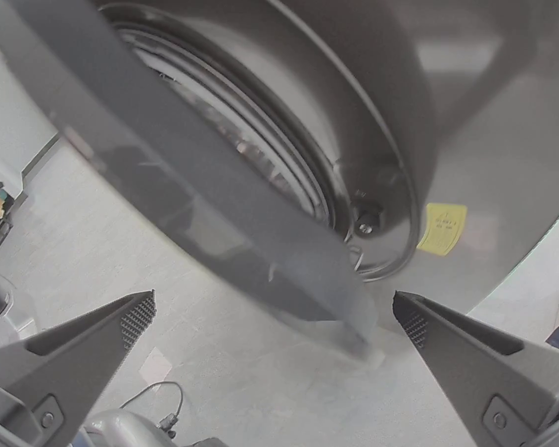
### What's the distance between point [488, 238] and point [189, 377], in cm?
roughly 73cm

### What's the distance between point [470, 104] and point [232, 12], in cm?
roughly 8cm

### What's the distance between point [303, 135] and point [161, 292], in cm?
roughly 84cm

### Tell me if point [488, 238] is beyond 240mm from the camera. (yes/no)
no

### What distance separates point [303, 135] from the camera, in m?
roughly 0.12m

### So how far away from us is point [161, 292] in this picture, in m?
roughly 0.81m

